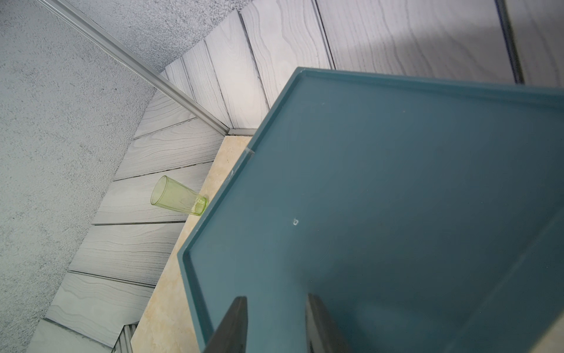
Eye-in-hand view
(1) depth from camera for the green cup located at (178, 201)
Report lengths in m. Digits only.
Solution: 0.563
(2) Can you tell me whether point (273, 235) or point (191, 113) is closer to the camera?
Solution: point (273, 235)
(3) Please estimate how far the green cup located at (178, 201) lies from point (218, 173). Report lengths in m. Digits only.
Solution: 0.142
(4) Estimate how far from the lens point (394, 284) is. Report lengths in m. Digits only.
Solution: 0.080
